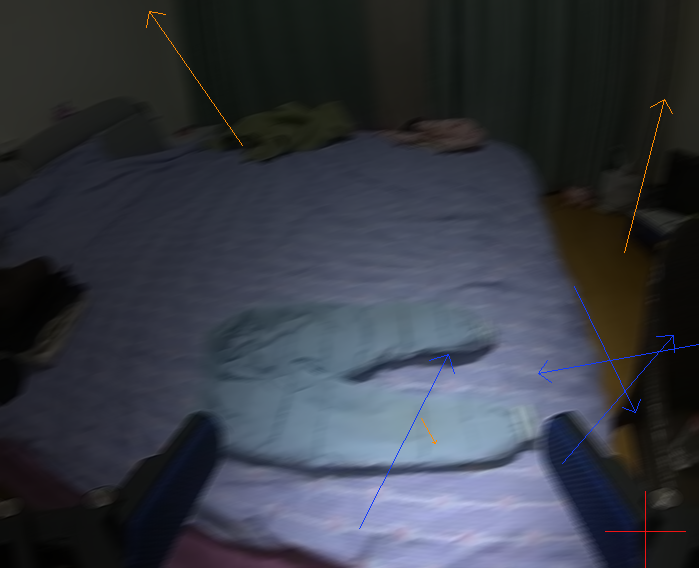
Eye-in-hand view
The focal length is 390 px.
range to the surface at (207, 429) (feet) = 0.4
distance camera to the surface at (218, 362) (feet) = 2.0
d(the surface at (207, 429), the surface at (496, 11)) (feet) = 7.8
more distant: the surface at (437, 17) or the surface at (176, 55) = surface at (176, 55)
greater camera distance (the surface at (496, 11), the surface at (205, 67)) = surface at (205, 67)
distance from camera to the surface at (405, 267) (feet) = 2.7
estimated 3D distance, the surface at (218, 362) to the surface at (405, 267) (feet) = 1.4
